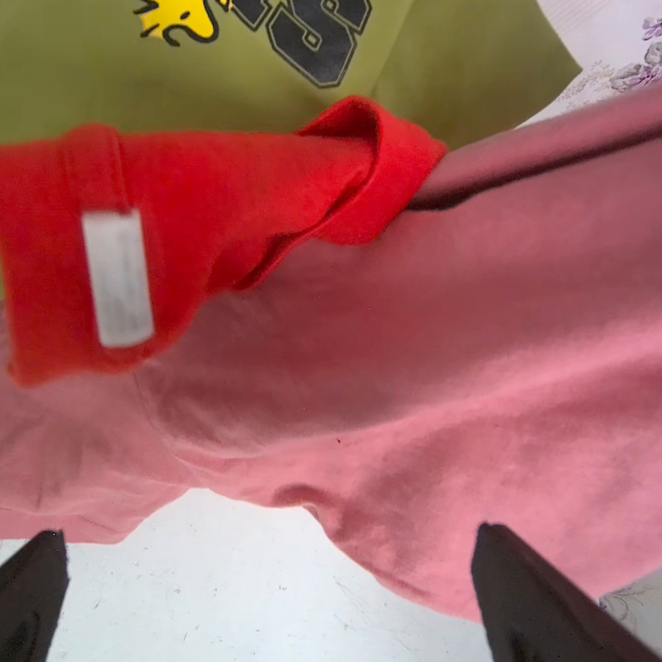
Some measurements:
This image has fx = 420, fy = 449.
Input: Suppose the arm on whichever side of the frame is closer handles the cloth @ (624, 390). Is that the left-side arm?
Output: No
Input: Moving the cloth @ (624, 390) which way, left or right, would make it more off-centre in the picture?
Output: Right
